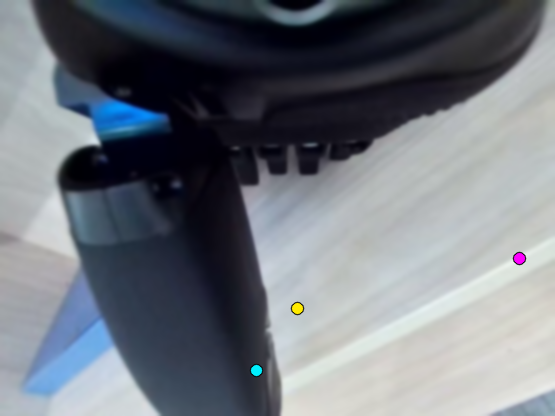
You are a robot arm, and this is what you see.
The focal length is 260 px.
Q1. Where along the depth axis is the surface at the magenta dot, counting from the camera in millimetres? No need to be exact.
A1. ~102 millimetres

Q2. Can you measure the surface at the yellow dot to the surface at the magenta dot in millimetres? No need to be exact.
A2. ~110 millimetres

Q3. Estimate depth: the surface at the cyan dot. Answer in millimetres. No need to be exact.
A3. ~77 millimetres

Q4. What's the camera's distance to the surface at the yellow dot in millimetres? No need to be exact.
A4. ~160 millimetres

